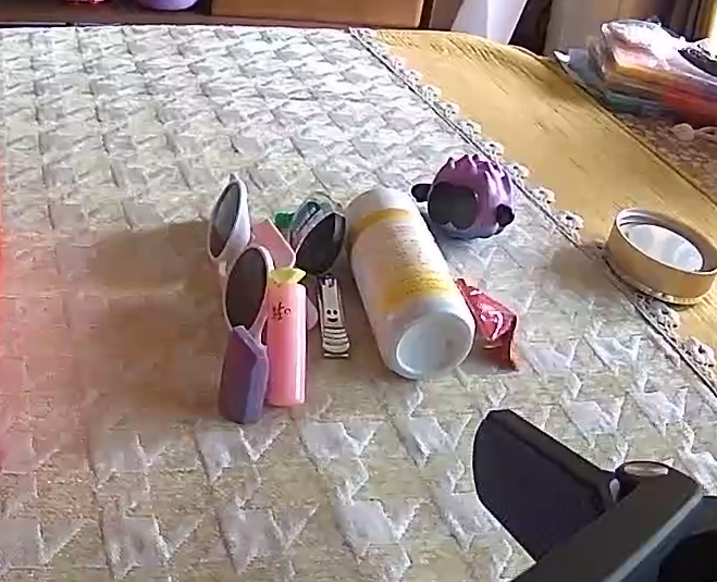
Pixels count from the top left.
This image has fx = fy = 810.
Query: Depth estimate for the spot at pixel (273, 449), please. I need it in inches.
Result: 13.0
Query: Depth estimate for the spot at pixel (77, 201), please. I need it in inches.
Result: 17.9
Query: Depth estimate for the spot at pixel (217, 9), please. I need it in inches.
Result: 68.1
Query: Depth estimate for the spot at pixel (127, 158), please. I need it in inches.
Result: 20.0
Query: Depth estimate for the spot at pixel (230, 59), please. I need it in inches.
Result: 26.6
